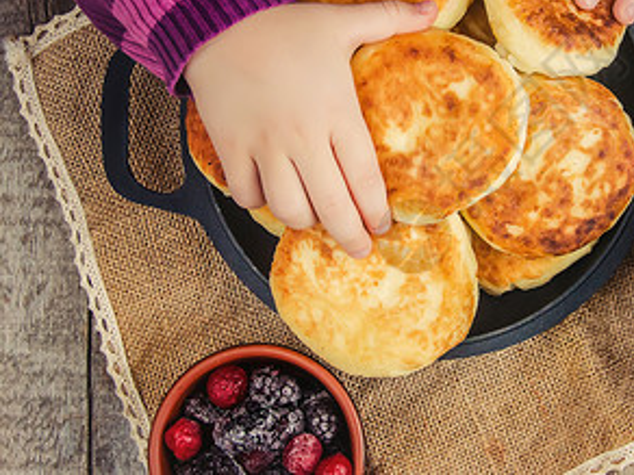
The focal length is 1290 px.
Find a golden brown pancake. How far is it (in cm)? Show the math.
Pixel: (378, 296)
Endpoints: (274, 300), (476, 293)
Apparent size = √((476 - 274)² + (300 - 293)²) = 202 px
True size ≈ 8.5 cm
Distance = focal length × true size / apparent size = 1290 × 8.5 / 202 = 54.3 cm
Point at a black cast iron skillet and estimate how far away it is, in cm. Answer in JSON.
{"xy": [619, 81], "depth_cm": 60.6}
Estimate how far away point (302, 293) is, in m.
0.54
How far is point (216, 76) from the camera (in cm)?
53.3
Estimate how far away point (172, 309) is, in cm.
63.7
